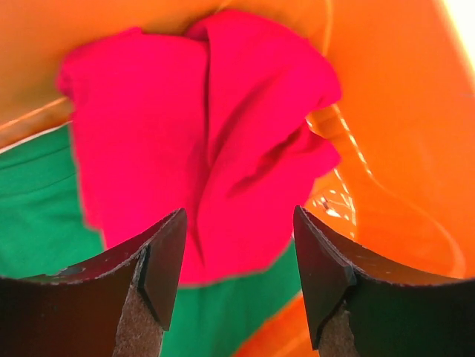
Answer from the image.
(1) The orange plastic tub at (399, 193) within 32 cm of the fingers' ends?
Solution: Yes
